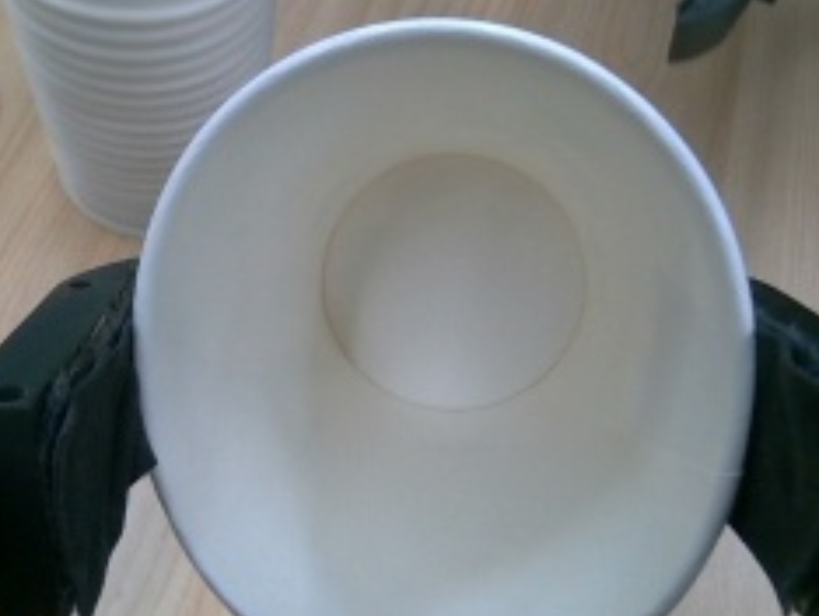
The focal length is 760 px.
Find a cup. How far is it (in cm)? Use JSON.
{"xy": [446, 264], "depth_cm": 12.6}
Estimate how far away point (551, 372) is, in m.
0.125
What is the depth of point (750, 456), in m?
0.083
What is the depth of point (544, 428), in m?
0.114
